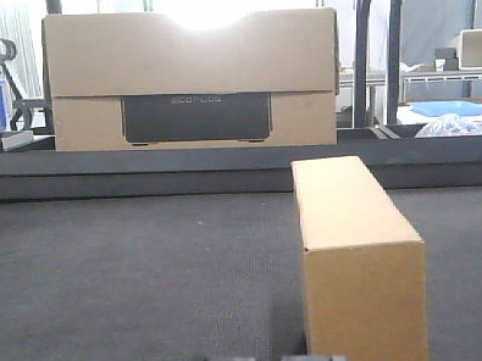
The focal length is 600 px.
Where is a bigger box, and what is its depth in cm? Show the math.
Pixel: (137, 79)
Edge pixels: (50, 83), (336, 76)
Size in the image = √((336 − 50)² + (83 − 76)²) = 286 px
Actual size ≈ 47.9 cm
Depth = focal length × actual size ÷ size in the image = 600 × 47.9 ÷ 286 = 100.5 cm
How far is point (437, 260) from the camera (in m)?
0.681
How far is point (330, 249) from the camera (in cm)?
26.3
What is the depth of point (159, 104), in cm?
102.2
